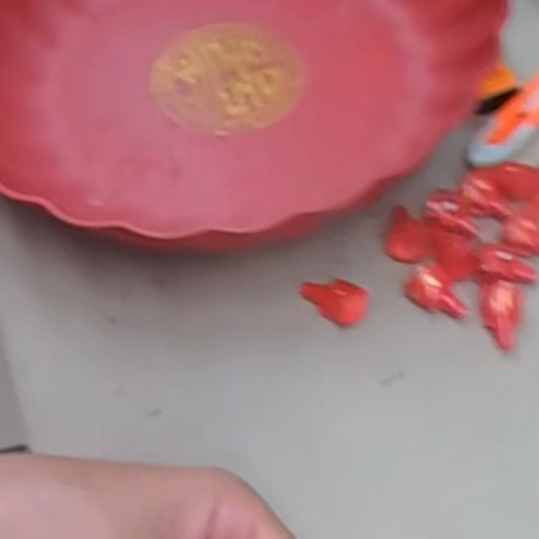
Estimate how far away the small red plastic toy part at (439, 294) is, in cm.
31.5
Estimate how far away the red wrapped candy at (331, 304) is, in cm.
31.6
